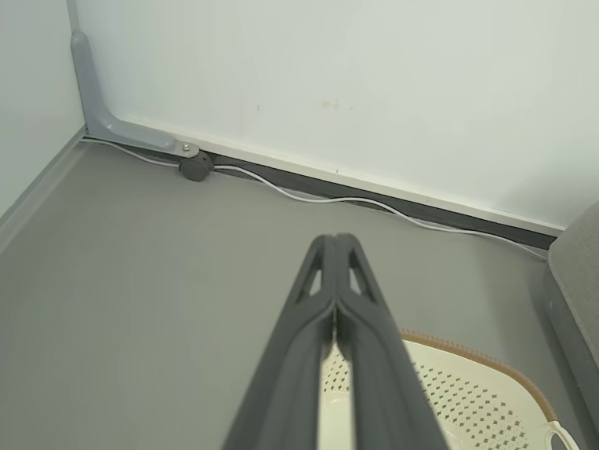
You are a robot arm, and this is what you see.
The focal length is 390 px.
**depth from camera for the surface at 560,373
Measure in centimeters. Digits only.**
63.2

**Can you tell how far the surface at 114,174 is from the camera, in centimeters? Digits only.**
67.5

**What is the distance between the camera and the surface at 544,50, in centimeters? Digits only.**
55.9

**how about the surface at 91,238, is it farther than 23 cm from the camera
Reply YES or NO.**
YES

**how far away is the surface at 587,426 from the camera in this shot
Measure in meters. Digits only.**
0.564

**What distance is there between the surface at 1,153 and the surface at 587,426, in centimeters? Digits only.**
96.1

